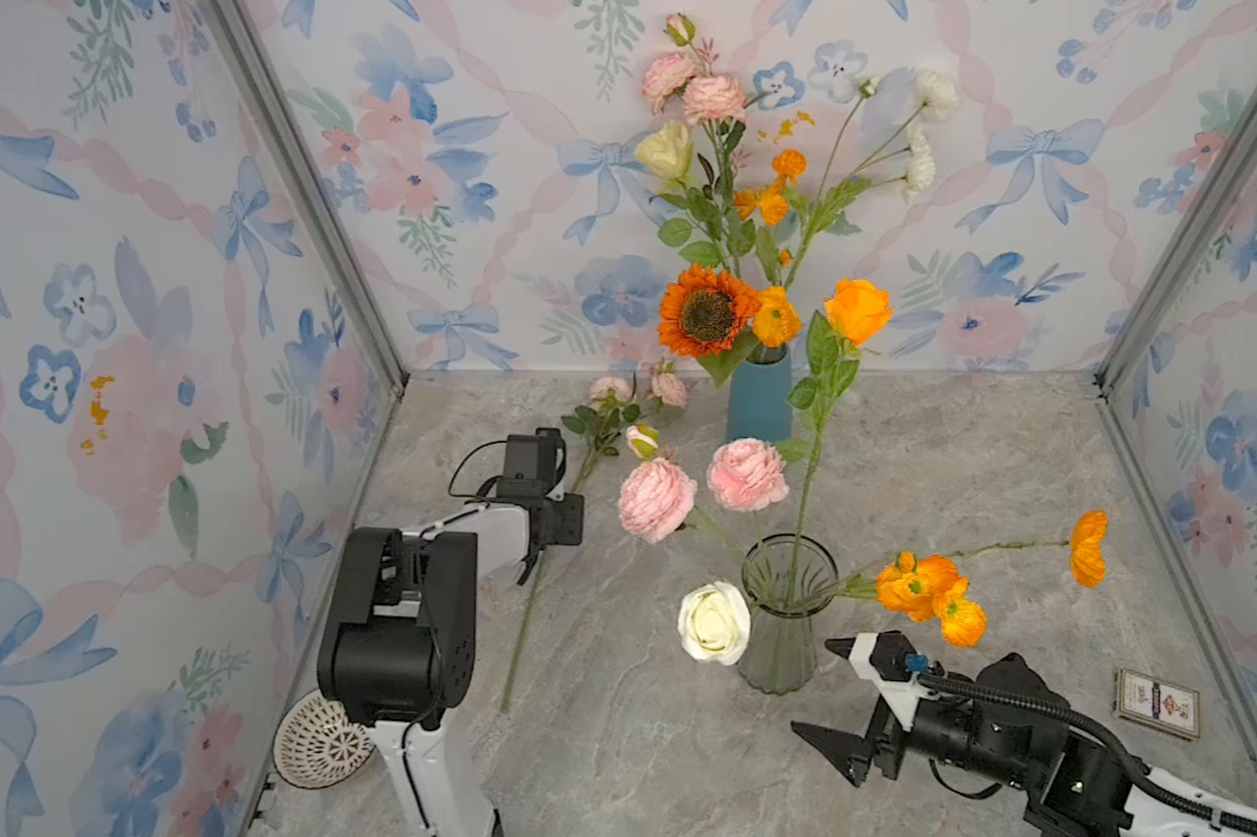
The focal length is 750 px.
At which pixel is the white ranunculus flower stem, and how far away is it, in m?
(908, 162), 0.854 m
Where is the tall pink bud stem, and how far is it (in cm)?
(681, 27), 81.7 cm
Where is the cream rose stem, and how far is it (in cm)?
(665, 152), 84.5 cm
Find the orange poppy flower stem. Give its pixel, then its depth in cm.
(779, 317), 73.6 cm
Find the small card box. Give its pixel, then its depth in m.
(1174, 708), 0.873 m
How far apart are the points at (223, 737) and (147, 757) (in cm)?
12.5
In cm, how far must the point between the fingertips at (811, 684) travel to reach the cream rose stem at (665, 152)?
59.8
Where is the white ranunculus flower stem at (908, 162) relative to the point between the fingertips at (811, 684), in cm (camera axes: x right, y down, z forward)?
12.7, -56.2, 11.5
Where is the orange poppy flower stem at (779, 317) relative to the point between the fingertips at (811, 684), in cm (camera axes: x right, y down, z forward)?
-3.2, -36.3, -0.3
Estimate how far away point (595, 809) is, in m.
0.823
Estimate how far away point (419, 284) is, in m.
1.126
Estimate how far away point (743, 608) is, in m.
0.511
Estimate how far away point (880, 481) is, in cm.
110.9
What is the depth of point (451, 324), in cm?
119.1
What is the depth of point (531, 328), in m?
1.198
